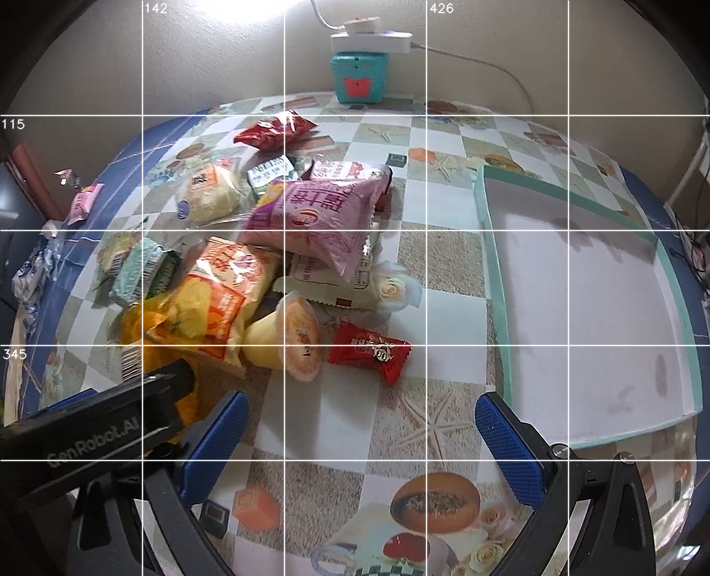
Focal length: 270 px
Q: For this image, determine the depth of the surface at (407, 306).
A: 17.6 centimetres
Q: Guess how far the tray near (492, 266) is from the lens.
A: 16.8 centimetres
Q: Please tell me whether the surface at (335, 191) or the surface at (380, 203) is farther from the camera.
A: the surface at (380, 203)
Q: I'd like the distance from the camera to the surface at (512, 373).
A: 15.1 centimetres
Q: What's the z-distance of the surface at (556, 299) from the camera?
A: 17.3 centimetres
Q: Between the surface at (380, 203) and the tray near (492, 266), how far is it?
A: 10.1 centimetres
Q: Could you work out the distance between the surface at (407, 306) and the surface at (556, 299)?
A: 12.2 centimetres
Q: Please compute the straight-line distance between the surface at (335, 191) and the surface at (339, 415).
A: 12.5 centimetres
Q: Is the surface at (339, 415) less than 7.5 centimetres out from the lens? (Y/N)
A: N
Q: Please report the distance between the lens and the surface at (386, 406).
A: 14.9 centimetres
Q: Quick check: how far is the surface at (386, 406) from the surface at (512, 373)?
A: 8.4 centimetres
